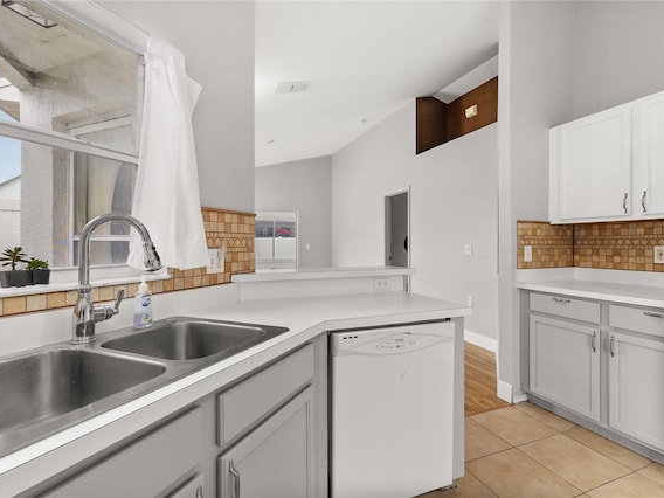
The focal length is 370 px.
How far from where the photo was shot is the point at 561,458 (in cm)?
196

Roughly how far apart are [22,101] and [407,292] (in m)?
1.86

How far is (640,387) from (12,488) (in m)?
2.55

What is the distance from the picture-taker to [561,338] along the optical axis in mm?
2357

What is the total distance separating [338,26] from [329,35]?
130mm

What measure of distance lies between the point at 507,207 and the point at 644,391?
136cm

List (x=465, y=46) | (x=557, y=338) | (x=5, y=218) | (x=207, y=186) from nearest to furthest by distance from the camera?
(x=5, y=218) → (x=207, y=186) → (x=557, y=338) → (x=465, y=46)

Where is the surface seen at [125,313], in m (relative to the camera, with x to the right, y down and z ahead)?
(-0.73, 0.23, 1.37)

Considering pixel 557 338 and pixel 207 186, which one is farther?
pixel 557 338

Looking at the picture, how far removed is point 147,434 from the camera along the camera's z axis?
760mm

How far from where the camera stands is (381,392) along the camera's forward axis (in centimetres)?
150

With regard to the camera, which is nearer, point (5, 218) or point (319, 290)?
point (5, 218)

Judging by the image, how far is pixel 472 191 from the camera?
4.16 metres

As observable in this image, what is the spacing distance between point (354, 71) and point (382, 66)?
0.99 ft

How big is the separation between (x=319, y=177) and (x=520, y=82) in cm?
636

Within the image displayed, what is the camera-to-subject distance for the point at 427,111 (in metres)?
5.24

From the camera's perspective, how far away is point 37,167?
1344 millimetres

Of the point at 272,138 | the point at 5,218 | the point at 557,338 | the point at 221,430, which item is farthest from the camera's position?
the point at 272,138

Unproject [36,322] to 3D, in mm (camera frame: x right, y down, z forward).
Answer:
(-837, 208, 1099)

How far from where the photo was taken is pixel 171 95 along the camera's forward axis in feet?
5.00

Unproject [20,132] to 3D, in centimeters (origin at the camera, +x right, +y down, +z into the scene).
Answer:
(-93, -35, 116)

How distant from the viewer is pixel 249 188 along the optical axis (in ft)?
6.79

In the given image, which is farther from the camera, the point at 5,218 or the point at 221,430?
the point at 5,218
